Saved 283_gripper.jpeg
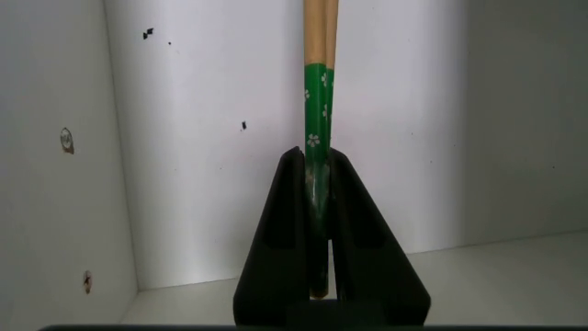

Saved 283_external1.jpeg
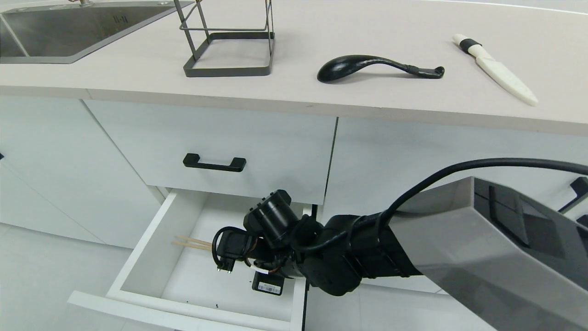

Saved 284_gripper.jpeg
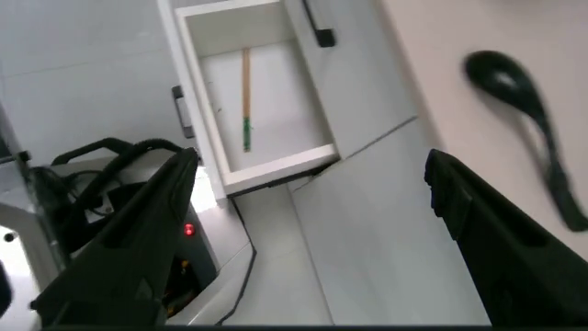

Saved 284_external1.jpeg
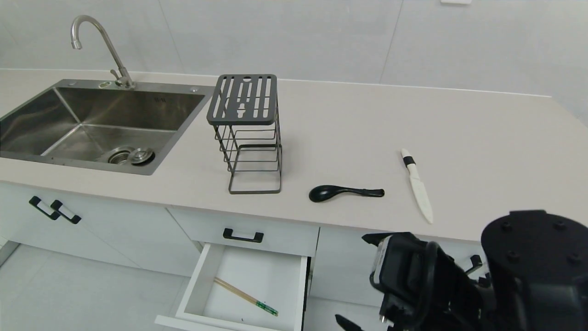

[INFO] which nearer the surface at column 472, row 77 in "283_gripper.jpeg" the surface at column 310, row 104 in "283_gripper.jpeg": the surface at column 310, row 104 in "283_gripper.jpeg"
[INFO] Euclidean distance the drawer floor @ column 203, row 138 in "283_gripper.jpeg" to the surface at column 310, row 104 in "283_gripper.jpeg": 4.2 inches
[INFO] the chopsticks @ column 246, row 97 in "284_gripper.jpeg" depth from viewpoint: 25.6 inches
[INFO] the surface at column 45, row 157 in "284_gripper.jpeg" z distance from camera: 35.0 inches
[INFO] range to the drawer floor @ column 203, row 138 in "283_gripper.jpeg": 7.5 inches
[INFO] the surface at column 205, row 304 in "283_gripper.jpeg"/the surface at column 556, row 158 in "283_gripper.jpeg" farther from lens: the surface at column 556, row 158 in "283_gripper.jpeg"
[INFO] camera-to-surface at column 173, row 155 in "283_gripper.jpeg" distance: 7.5 inches
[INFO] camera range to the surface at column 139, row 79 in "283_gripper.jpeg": 7.1 inches
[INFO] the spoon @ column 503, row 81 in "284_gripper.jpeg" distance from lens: 9.4 inches
